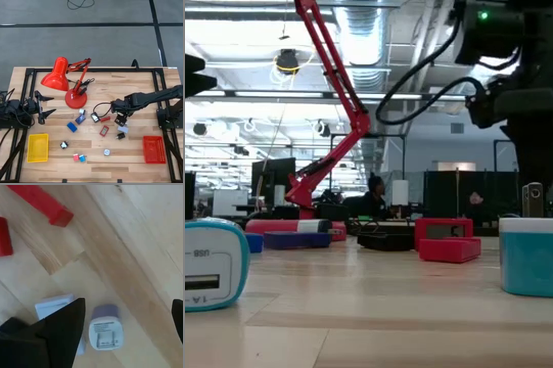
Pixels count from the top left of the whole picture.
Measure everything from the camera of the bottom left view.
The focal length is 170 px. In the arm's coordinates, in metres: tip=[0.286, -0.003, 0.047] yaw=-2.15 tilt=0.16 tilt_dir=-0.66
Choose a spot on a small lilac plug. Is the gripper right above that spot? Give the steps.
Small lilac plug: at (103, 327)
Where the gripper would land: (123, 284)
Error right in the image ≈ -0.020 m
Error up in the image ≈ -0.030 m
Image right, in the arm's axes = (cos(yaw), sin(yaw)) = (cos(-2.15), sin(-2.15)) = (-0.547, -0.837)
Image up, in the arm's axes = (-sin(yaw), cos(yaw)) = (0.837, -0.547)
Move = error right · image right + error up · image up = -0.020 · (-0.547, -0.837) + (-0.030) · (0.837, -0.547) = (-0.014, 0.033) m
New position = tip + move = (0.286, -0.003) + (-0.014, 0.033) = (0.272, 0.030) m
Length of the move = √((-0.014)² + 0.033²) = 0.036 m
Lined up (within 0.02 m)? 0.036 ≥ 0.02, so no
